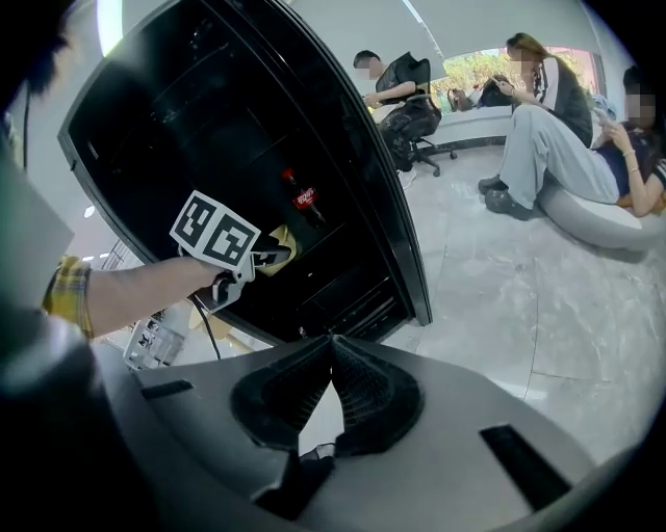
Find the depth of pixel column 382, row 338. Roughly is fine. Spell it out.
fifty-five centimetres
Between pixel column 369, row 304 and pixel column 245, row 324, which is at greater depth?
pixel column 369, row 304
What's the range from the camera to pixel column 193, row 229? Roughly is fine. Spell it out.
fourteen centimetres
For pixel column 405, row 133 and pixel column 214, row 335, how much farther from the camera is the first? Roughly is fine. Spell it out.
thirty-six centimetres
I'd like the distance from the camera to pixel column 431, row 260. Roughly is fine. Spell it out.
sixty-seven centimetres
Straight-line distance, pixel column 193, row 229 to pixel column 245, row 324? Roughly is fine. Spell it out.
twenty-three centimetres
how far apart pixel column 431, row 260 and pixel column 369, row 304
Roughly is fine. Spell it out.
forty centimetres
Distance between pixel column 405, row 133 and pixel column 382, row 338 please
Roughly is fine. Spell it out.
one hundred thirty-one centimetres
